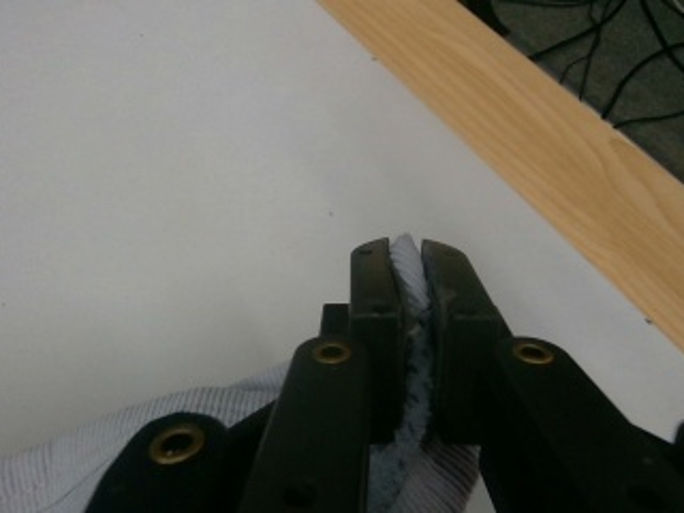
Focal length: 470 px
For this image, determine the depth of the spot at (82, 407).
about 18.7 centimeters
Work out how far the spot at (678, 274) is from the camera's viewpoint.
about 23.5 centimeters
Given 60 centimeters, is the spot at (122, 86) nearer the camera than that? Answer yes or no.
yes
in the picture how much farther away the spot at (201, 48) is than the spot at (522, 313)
about 7.1 centimeters
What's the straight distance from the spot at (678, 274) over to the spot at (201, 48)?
about 29.4 centimeters
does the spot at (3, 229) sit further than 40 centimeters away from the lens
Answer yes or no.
no
